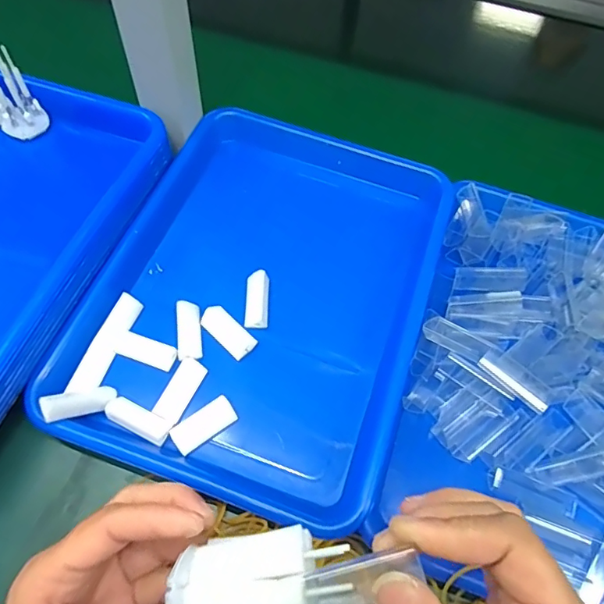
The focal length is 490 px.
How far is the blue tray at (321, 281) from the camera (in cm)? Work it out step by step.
Edge pixels: (327, 136), (193, 489)
Actual size ≈ 30.6 cm
Size in pixels = sqrt((327 - 193)^2 + (489 - 136)^2) = 378 px
Distance from the camera = focal length * actual size / size in pixels = 490 * 30.6 / 378 = 39.7 cm
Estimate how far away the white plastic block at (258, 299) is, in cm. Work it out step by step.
Edge pixels: (259, 269), (255, 329)
Actual size ≈ 4.8 cm
Size in pixels = sqrt((259 - 255)^2 + (329 - 269)^2) = 60 px
Distance from the camera = focal length * actual size / size in pixels = 490 * 4.8 / 60 = 39.2 cm
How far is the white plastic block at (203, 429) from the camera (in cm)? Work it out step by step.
Edge pixels: (175, 445), (232, 405)
Actual size ≈ 5.0 cm
Size in pixels = sqrt((232 - 175)^2 + (445 - 405)^2) = 70 px
Distance from the camera = focal length * actual size / size in pixels = 490 * 5.0 / 70 = 35.0 cm
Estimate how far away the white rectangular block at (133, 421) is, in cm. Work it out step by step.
Edge pixels: (107, 403), (167, 436)
Actual size ≈ 4.9 cm
Size in pixels = sqrt((167 - 107)^2 + (436 - 403)^2) = 68 px
Distance from the camera = focal length * actual size / size in pixels = 490 * 4.9 / 68 = 35.3 cm
